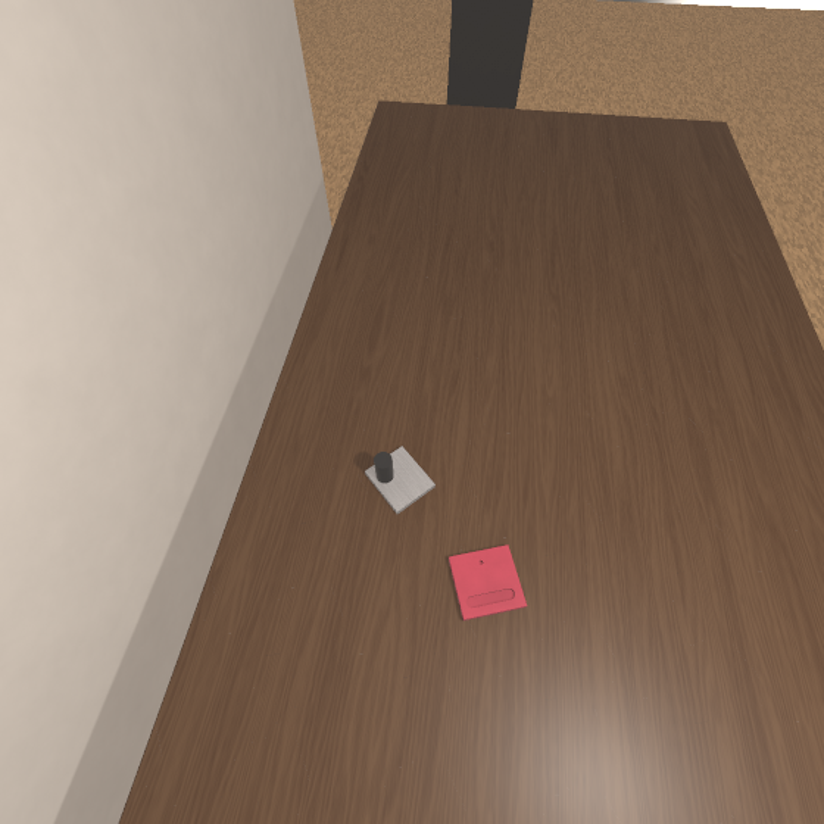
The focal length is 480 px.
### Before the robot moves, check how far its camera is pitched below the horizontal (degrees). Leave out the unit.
57

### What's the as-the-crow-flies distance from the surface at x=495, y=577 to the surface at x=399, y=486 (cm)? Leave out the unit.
16

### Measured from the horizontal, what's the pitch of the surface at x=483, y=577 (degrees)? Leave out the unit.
0

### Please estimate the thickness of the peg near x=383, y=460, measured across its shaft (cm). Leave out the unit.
2

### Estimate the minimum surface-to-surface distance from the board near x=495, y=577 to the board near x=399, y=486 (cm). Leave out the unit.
8

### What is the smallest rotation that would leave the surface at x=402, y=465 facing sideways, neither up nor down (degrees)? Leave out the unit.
89

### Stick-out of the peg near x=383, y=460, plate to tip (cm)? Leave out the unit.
4

